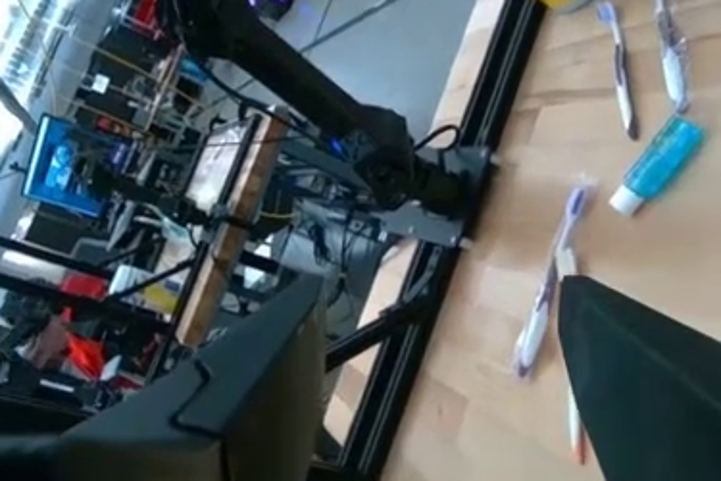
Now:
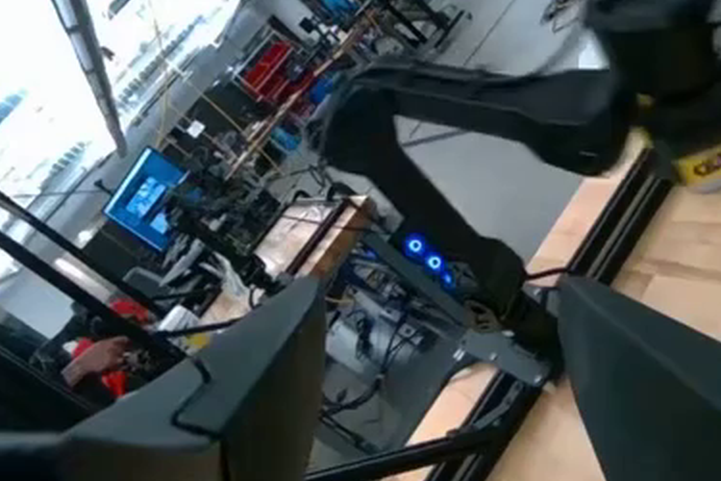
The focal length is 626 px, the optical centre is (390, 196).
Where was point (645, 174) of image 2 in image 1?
[517, 9]
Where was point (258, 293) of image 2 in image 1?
[197, 230]
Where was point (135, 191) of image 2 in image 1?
[48, 164]
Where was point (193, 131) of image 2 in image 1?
[99, 87]
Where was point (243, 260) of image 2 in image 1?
[171, 201]
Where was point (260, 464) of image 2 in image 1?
on the gripper
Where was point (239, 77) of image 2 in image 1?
[128, 18]
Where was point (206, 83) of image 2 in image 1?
[96, 33]
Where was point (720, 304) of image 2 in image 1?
[601, 120]
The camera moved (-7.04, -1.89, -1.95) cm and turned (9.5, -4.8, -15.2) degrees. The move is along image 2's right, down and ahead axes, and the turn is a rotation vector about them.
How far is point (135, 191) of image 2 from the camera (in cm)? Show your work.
Same point in image 1: (48, 164)
Lens distortion: small
Without the rotation = (48, 164) rotated by (-9.5, 4.8, 15.2) degrees = (120, 188)
Shift in x = 120 − 135 = -15 px
Pixels from centre = 120 − 390 = -270 px
Depth = (focal length × move right − pixels from centre × move ahead) / shift = (626 × (-7.04) − (-270) × (-1.95)) / (-15) = (-4407.04 − 526.5) / (-15) = -4933.54 / (-15) = 328.9 cm
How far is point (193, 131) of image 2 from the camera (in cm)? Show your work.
Same point in image 1: (99, 87)
Lens distortion: small
Without the rotation = (99, 87) rotated by (-9.5, 4.8, 15.2) degrees = (189, 131)
Shift in x = 189 − 193 = -4 px, too small to triangulate
Depth ≈ 529.6 cm
